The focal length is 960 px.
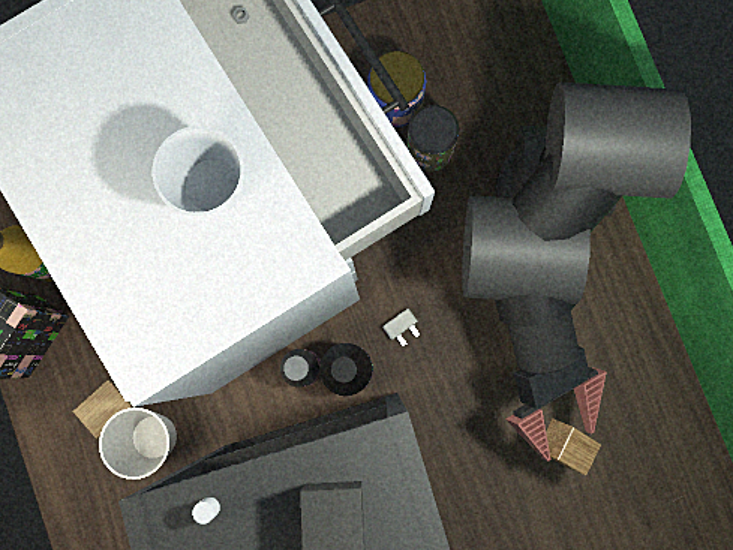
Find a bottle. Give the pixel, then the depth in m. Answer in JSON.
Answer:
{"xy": [300, 367], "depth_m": 1.179}

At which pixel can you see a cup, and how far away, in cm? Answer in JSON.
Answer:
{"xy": [137, 442], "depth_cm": 131.9}

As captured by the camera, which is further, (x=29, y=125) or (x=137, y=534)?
(x=29, y=125)

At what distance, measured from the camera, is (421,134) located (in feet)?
4.044

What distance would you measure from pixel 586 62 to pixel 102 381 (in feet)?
2.603

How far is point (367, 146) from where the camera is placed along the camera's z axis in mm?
1051

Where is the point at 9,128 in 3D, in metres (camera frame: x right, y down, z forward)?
(-0.349, -0.144, 0.935)

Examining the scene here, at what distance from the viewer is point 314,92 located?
1.069 meters

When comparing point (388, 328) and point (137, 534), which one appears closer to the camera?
point (137, 534)

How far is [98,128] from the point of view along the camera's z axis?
0.933 metres

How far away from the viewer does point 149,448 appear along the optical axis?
1318 mm

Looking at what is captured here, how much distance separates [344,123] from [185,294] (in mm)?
281

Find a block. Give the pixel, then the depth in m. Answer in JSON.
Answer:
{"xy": [101, 406], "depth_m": 1.290}

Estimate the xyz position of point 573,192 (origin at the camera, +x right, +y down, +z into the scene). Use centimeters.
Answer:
(20.2, -8.1, 92.9)

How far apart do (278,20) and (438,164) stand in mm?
330

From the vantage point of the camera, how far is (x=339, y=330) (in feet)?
4.373

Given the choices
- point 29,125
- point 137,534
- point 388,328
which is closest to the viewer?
point 137,534

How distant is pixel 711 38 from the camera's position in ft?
7.582

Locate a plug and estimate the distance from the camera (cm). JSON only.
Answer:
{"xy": [400, 325], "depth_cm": 130.7}

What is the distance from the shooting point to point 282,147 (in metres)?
1.064

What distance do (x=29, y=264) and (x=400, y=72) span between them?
0.532 metres
